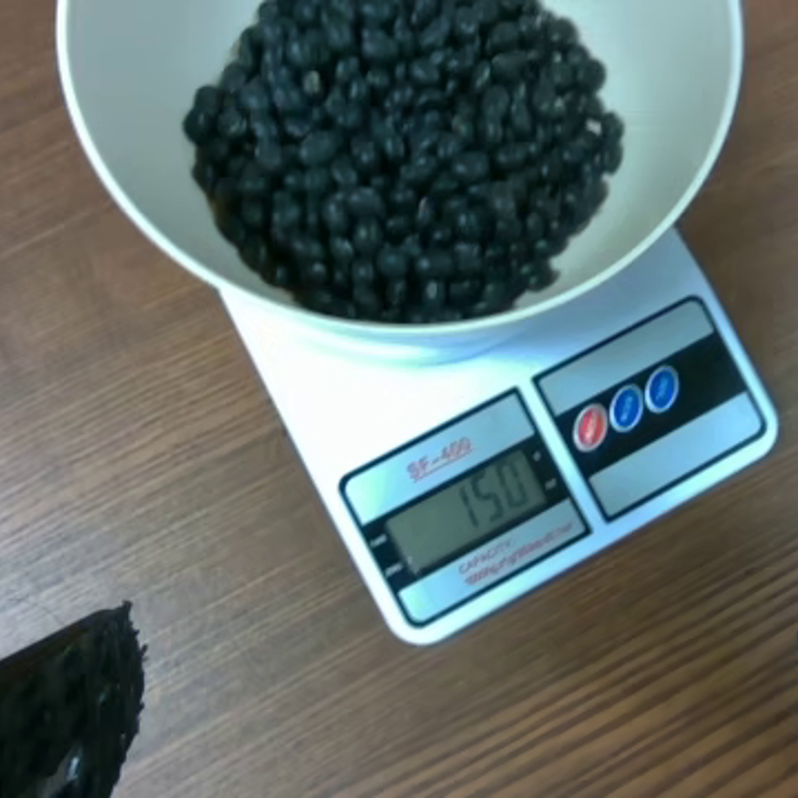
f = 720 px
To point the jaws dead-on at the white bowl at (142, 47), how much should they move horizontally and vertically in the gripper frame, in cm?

left: 9.8 centimetres, up: 7.3 centimetres

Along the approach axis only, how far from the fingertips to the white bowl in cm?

approx. 15.2 centimetres

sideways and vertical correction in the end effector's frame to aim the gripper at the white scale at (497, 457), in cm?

right: 0.2 centimetres, down: 5.2 centimetres

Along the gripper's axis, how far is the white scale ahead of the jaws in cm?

approx. 13.8 centimetres

